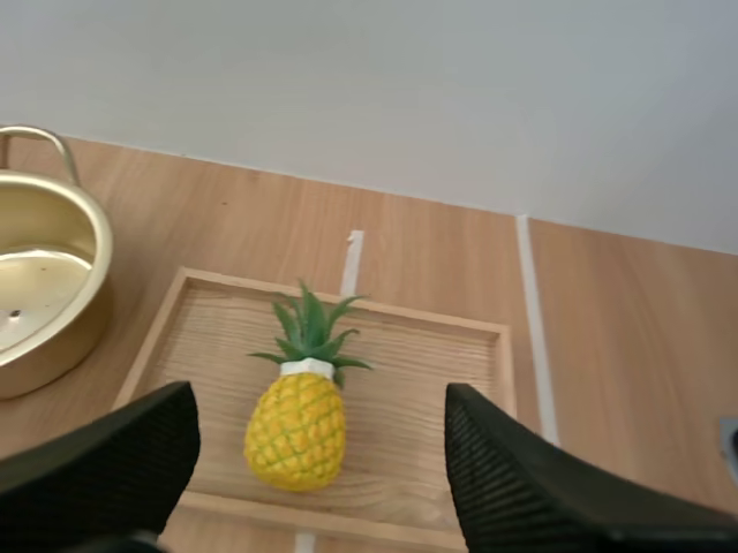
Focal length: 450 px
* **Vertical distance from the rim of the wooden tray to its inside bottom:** 1.6 cm
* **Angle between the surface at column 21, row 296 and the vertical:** 85°
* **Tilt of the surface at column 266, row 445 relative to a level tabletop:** 36°
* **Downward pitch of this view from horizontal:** 53°
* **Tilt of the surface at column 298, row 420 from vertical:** 90°
